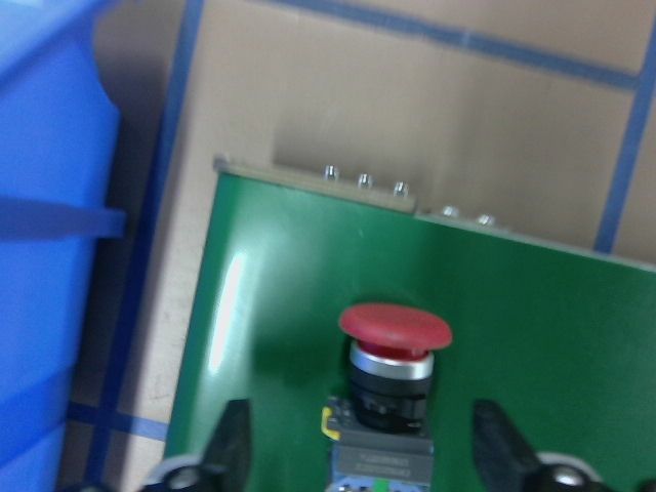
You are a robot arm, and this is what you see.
left-right and up-down from the gripper axis to the red-capped button: right 0.9 centimeters / up 2.5 centimeters
jaw tips to the red-capped button forward along the approach axis: 1.9 centimeters
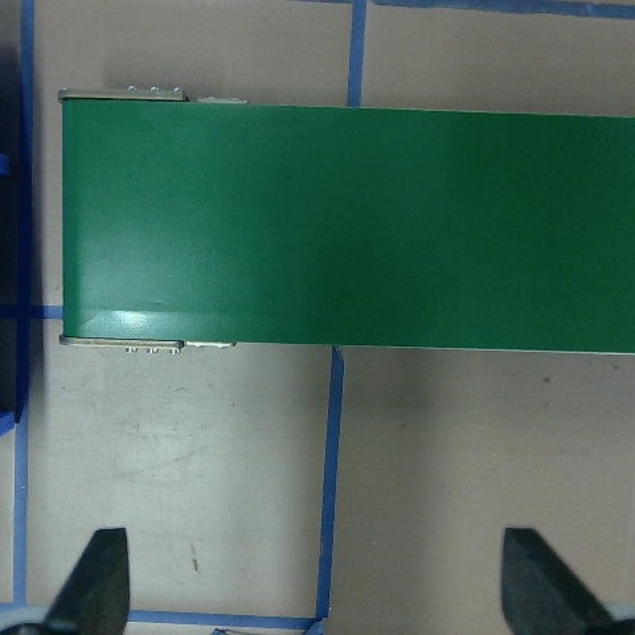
left-right and up-down from the gripper axis to the long green conveyor belt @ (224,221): left 4.6 centimeters / up 9.3 centimeters
jaw tips to the long green conveyor belt forward along the approach axis: 24.3 centimeters
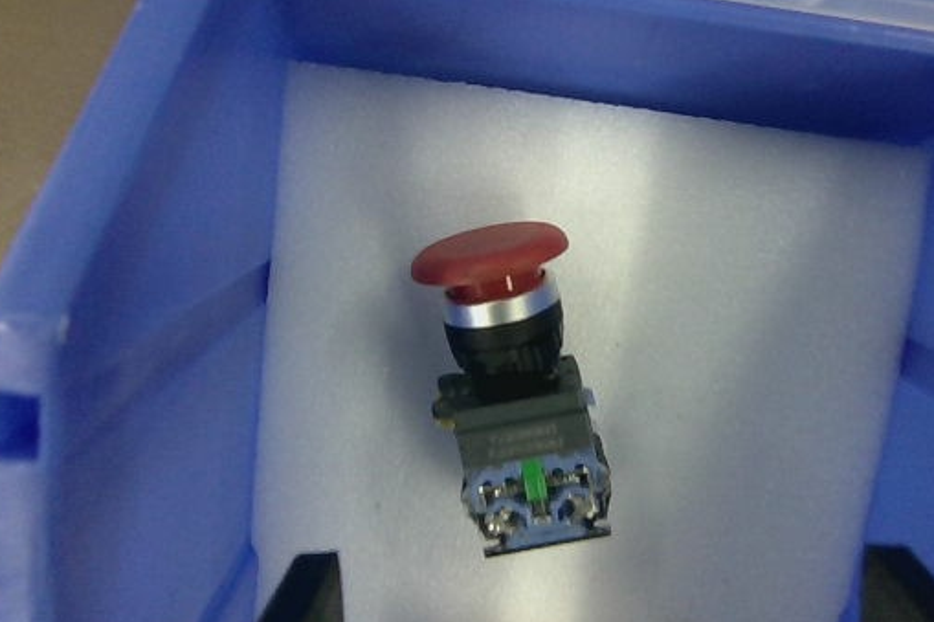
left-right and up-down from the gripper axis to the white foam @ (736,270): right 4.3 centimeters / up 4.7 centimeters
jaw tips to the red-capped button forward along the approach axis: 4.3 centimeters
